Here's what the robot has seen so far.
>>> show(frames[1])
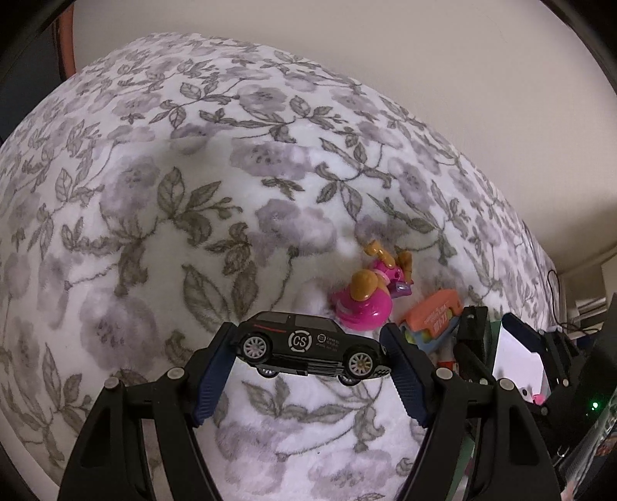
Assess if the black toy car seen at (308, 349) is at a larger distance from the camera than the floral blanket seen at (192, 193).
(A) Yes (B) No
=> B
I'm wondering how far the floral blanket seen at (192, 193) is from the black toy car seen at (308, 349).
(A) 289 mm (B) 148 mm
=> B
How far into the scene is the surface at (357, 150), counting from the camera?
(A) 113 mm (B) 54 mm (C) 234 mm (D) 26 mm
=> C
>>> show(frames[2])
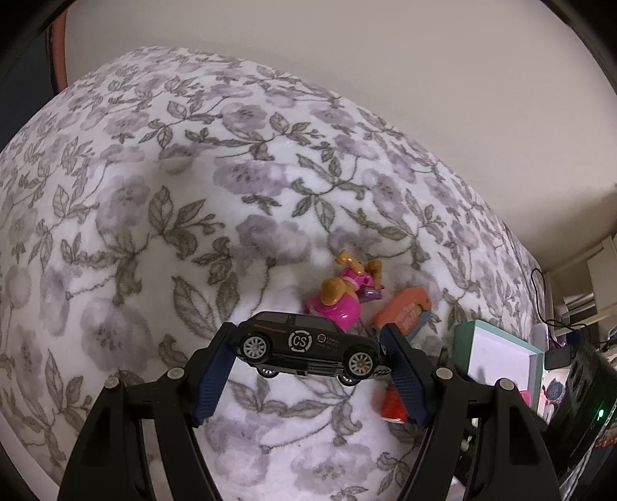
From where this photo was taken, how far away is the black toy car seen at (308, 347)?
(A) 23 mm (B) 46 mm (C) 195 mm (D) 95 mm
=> D
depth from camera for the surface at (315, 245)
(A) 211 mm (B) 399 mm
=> A
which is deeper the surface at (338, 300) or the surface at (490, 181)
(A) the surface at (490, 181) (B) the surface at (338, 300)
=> A
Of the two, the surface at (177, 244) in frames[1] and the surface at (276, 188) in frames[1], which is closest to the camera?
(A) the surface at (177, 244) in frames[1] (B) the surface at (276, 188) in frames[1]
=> A
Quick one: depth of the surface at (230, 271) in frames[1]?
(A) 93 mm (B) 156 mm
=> B
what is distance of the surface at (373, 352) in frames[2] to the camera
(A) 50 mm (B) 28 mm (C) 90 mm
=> C
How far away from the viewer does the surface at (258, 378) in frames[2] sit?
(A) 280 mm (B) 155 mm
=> B
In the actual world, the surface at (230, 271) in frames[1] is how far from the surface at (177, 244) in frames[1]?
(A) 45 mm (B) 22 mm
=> A
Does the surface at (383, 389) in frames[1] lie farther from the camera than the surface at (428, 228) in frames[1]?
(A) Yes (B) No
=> B
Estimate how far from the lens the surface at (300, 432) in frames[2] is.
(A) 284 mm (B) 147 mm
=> B
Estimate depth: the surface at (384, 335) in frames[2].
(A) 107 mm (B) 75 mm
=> A
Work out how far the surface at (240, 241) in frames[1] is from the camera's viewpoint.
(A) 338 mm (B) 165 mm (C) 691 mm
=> B
